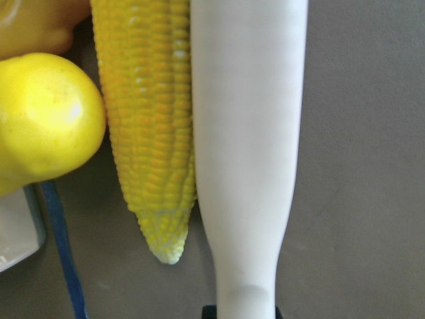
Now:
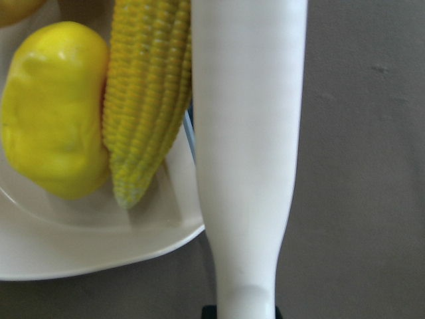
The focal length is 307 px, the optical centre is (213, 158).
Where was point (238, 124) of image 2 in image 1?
moved
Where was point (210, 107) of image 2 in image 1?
moved
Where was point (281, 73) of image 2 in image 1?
moved
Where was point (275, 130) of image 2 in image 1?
moved
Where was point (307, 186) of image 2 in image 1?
[133, 211]
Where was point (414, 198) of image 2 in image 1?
hidden
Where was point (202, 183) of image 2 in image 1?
moved
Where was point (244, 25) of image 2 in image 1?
moved
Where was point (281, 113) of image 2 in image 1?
moved
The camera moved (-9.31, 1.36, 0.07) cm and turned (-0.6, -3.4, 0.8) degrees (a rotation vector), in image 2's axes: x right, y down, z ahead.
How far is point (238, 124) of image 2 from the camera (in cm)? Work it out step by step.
Same point in image 1: it moved, so can't triangulate
Estimated depth ≈ 9.1 cm
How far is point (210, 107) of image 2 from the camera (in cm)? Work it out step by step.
Same point in image 1: it moved, so can't triangulate
Estimated depth ≈ 9.4 cm
